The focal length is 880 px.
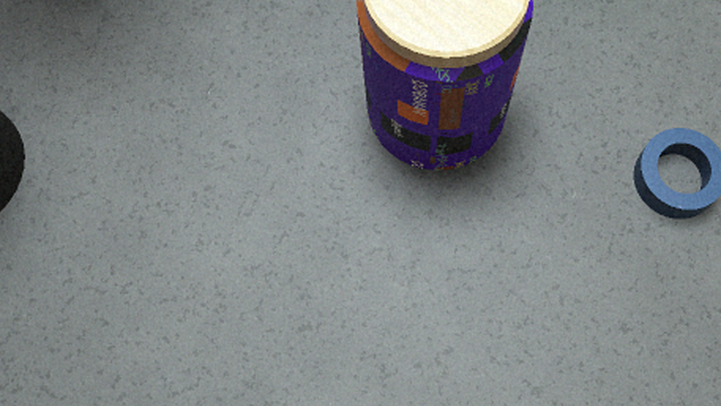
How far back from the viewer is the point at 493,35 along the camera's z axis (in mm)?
392

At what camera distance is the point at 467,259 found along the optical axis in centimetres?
51.4

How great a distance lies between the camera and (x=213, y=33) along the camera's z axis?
0.567 metres

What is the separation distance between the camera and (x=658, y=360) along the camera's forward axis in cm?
49.0

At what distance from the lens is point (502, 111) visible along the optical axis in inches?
19.01

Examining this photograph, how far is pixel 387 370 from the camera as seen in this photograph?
1.632 feet

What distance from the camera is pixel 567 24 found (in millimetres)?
557

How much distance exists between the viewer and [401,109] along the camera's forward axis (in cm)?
45.5
